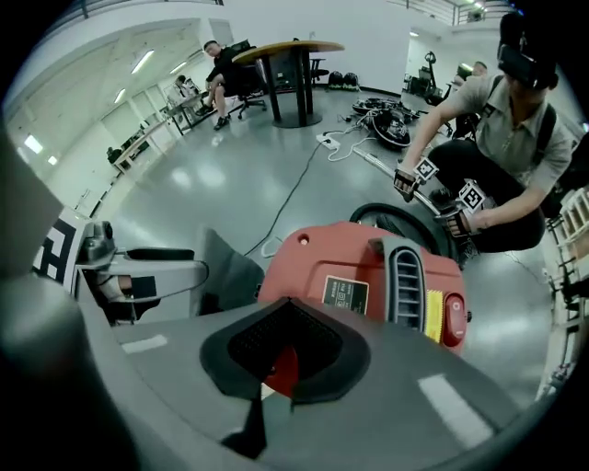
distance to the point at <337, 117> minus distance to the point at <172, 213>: 380 mm.
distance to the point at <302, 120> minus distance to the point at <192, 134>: -618 mm.
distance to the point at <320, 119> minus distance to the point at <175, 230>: 454 mm.
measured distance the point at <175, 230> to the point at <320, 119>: 1632 mm.
